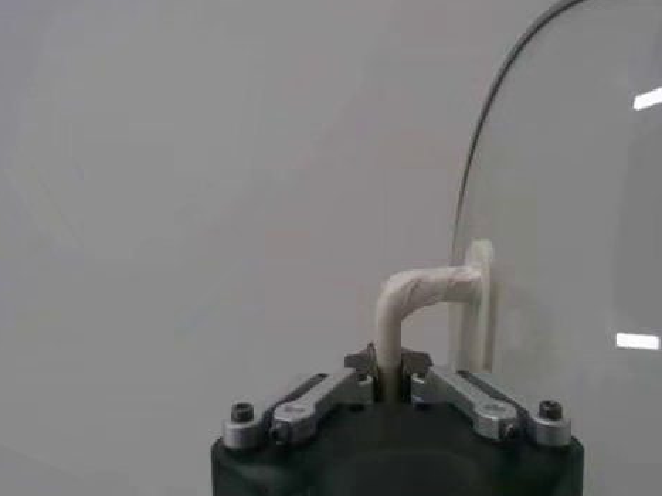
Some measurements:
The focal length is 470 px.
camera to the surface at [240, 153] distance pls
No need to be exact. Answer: Around 0.53 m.
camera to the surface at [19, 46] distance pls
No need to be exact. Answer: Around 0.58 m.
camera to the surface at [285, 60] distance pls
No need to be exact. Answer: Around 0.54 m.
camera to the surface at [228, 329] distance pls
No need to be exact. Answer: Around 0.52 m.
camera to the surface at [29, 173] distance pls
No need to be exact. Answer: Around 0.56 m.
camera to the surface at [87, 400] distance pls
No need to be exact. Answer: Around 0.53 m.
